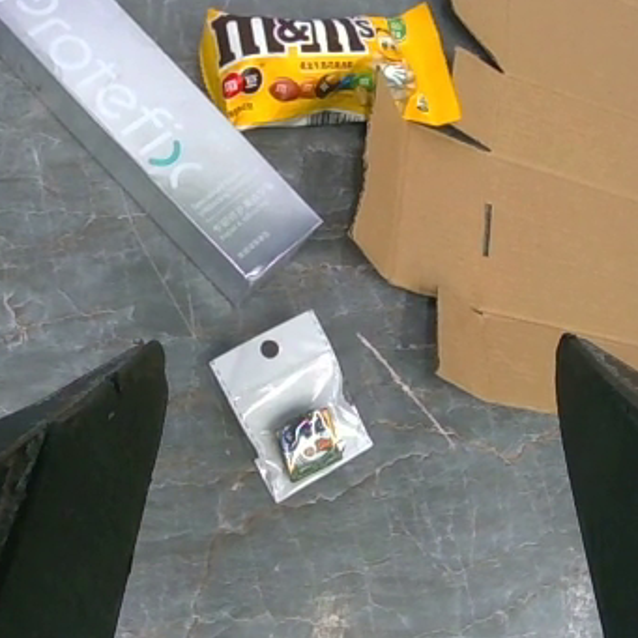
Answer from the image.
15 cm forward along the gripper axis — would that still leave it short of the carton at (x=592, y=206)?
Yes.

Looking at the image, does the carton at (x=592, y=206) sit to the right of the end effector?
Yes.

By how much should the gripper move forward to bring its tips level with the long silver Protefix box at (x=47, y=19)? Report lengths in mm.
187 mm along the approach axis.

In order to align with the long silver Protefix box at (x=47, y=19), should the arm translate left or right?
For the long silver Protefix box at (x=47, y=19), it's left.

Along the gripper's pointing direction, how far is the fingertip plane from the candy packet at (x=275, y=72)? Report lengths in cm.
That'd be 20.1 cm.

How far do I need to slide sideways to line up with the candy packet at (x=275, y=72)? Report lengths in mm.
Roughly 39 mm left.

